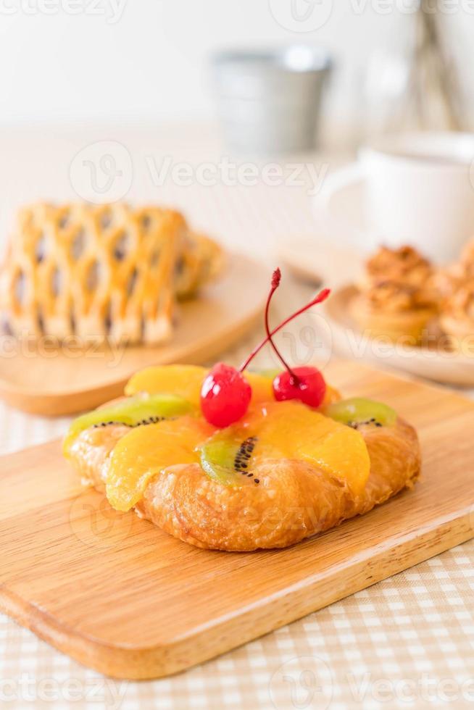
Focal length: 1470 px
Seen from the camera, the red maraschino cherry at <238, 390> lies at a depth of 453 mm.
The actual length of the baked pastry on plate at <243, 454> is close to 106 mm.
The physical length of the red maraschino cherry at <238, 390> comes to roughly 54 mm.
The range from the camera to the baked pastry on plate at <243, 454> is 443 mm.
